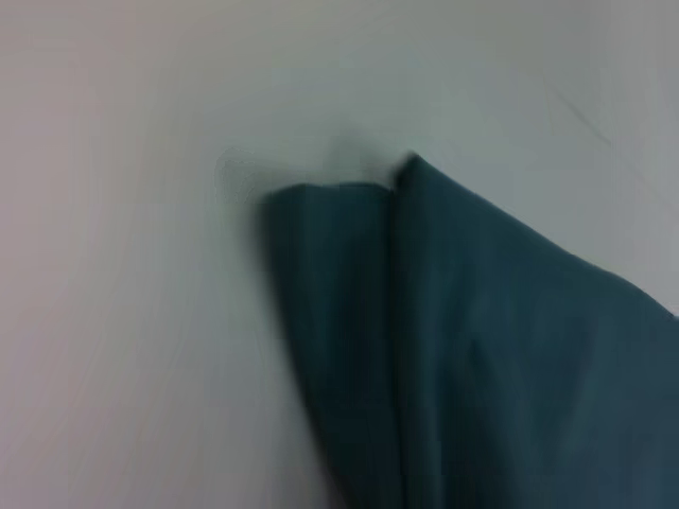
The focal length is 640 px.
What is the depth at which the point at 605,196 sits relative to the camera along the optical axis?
1.333 feet

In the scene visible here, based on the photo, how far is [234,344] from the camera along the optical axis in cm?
18.3

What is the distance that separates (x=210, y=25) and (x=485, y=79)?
17.5 centimetres

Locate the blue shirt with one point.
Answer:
(477, 350)

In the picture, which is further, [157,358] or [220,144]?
[220,144]

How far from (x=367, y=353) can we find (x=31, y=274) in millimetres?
107

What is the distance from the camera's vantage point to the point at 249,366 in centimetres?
18.4

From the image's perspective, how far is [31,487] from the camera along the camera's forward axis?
0.449 ft

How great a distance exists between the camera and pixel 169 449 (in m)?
0.161

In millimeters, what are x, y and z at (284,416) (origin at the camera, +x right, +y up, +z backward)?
(-14, -46, -188)

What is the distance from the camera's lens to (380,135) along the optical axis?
0.258m

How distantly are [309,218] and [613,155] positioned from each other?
0.306 meters

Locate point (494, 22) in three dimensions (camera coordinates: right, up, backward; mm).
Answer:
(91, 133, -367)

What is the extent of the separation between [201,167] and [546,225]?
0.690 feet

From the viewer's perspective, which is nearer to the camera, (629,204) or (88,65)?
(88,65)

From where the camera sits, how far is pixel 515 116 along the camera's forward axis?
35.0cm

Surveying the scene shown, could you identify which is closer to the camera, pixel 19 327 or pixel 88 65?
pixel 19 327

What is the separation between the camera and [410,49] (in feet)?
0.961
